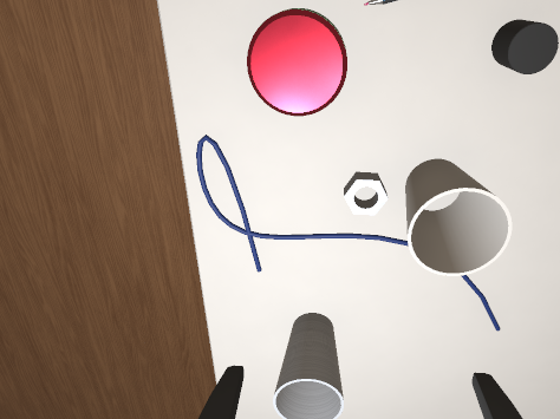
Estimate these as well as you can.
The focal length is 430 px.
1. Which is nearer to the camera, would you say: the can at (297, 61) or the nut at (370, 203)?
The can.
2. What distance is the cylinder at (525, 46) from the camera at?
12.9 in.
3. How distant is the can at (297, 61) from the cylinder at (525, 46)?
7.1 in.
